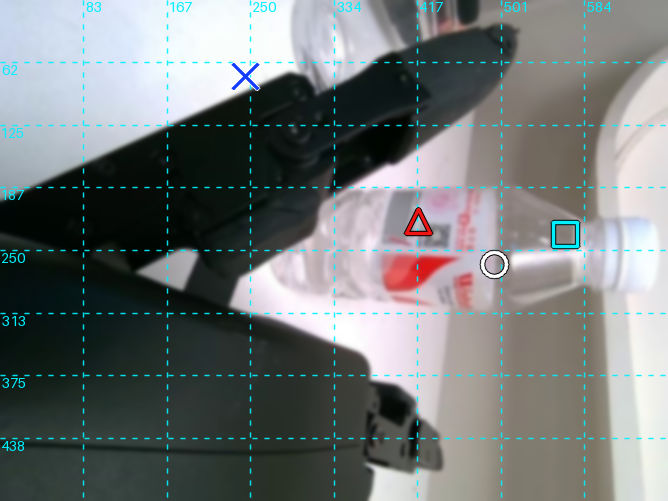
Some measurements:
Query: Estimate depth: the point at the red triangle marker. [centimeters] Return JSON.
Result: {"result_cm": 18.2}
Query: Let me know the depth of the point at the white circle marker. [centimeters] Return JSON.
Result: {"result_cm": 16.7}
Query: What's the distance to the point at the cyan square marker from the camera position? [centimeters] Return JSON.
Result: {"result_cm": 16.4}
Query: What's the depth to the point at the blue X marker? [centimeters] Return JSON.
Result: {"result_cm": 18.9}
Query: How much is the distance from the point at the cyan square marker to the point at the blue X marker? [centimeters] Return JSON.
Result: {"result_cm": 15.5}
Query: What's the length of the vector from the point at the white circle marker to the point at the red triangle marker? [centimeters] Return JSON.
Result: {"result_cm": 3.7}
